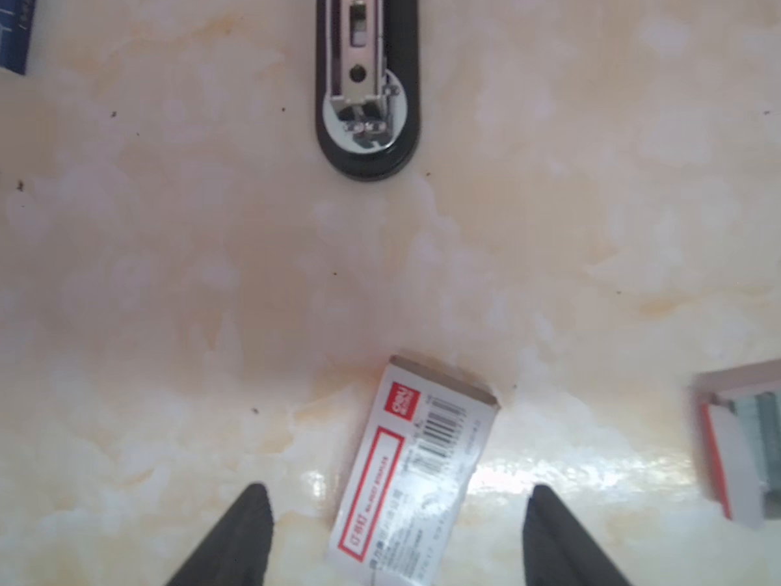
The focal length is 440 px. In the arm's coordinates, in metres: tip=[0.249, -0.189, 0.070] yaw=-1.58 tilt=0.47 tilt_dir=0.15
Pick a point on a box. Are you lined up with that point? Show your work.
Box: pixel (430, 422)
Where the gripper would land: (403, 422)
Offset right in the image ≈ 0.008 m
Offset up in the image ≈ 0.000 m
Image right, in the arm's axes = (cos(yaw), sin(yaw)) = (cos(-1.58), sin(-1.58)) = (-0.009, -1.000)
Image up, in the arm's axes = (-sin(yaw), cos(yaw)) = (1.000, -0.009)
Move = offset right * image right + offset up * image up = 0.008 * (-0.009, -1.000) + 0.000 * (1.000, -0.009) = (0.000, -0.008) m
Target = tip + move = (0.249, -0.189) + (0.000, -0.008) = (0.249, -0.197) m
Length of the move = sqrt(0.000^2 + (-0.008)^2) = 0.008 m
Lined up (within 0.02 m)? 0.008 < 0.02, so yes
